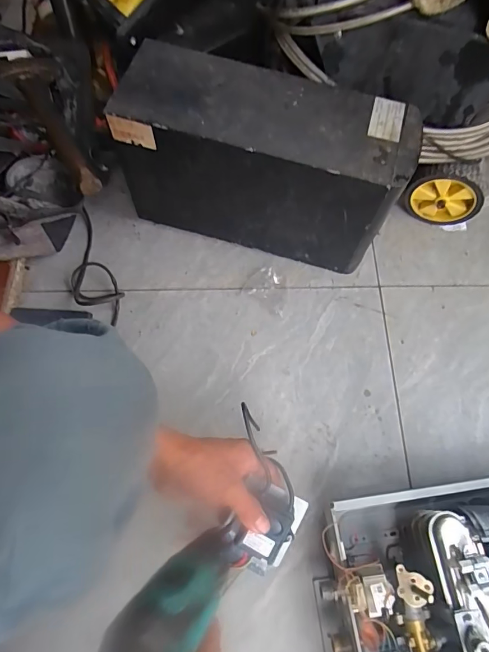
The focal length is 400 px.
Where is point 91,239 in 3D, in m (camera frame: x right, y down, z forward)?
(-0.263, -0.151, 0.705)

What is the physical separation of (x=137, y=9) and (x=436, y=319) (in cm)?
63.9

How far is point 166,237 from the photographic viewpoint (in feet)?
2.35

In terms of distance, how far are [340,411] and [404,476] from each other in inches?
4.78

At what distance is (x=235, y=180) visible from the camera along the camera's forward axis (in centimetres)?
55.2

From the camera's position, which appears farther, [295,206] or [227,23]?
[227,23]

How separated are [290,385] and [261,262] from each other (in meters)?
0.21

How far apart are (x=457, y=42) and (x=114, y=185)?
0.58m

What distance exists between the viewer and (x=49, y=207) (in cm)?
61.9

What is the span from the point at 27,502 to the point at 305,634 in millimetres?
471

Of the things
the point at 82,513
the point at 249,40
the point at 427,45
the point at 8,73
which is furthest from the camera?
the point at 8,73

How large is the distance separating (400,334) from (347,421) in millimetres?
165

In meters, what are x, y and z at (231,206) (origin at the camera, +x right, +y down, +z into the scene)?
(-0.018, -0.180, 0.602)

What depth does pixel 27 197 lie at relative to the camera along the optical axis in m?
0.62

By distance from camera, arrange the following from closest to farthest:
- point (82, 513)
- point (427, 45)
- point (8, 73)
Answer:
point (82, 513), point (427, 45), point (8, 73)

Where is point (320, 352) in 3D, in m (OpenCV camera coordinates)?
(0.122, 0.041, 0.640)

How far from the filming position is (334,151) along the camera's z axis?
1.628ft

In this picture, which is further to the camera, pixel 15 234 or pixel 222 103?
pixel 15 234

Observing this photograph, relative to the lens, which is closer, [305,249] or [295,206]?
[295,206]

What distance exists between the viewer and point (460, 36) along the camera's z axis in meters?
0.47

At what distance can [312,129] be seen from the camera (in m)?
0.51

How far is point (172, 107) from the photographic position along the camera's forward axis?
521 mm

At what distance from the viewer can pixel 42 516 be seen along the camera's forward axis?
187 millimetres
